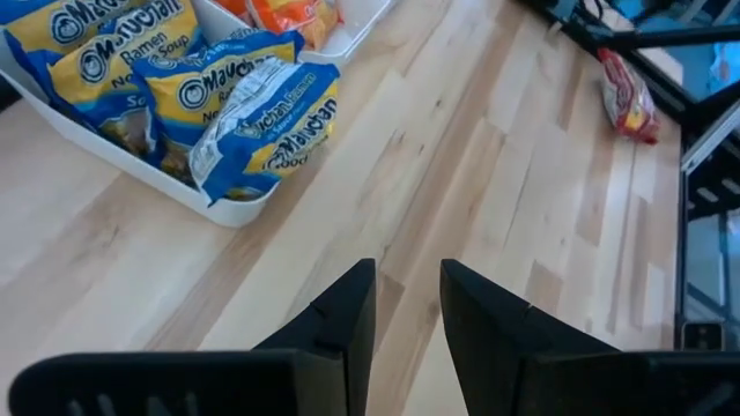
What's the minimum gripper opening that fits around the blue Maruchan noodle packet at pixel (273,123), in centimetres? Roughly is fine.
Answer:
6 cm
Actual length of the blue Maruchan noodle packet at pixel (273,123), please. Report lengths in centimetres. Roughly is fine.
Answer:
13 cm
